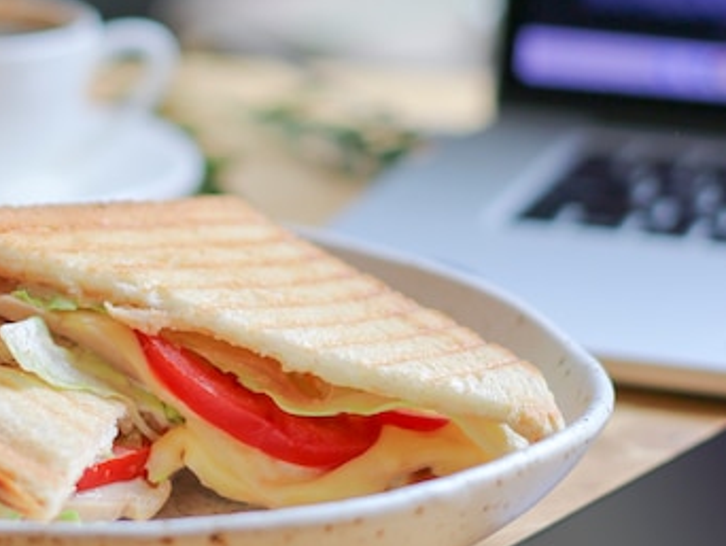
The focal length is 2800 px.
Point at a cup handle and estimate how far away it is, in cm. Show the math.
Location: (147, 54)
Edge pixels: (126, 18), (160, 100)
Span in the image = √((160 − 126)² + (100 − 18)²) = 89 px
Actual span ≈ 3.1 cm
Depth = focal length × actual span / span in the image = 2800 × 3.1 / 89 = 97.5 cm
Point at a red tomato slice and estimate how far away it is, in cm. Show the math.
Location: (266, 413)
Edge pixels: (145, 355), (431, 430)
Span in the image = √((431 − 145)² + (430 − 355)²) = 296 px
Actual span ≈ 6.1 cm
Depth = focal length × actual span / span in the image = 2800 × 6.1 / 296 = 57.7 cm
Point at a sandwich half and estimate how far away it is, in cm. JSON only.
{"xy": [243, 343], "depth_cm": 57.6}
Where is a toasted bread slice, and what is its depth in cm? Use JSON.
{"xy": [247, 298], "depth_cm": 59.3}
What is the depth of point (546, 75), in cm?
94.6
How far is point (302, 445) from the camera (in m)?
0.581
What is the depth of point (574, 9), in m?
0.940
